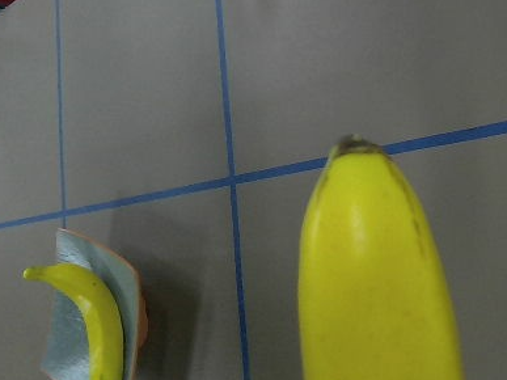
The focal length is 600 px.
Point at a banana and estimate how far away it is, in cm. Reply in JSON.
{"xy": [380, 345], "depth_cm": 12.8}
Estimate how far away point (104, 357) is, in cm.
72.8
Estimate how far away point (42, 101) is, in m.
1.011
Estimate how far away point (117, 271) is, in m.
0.743
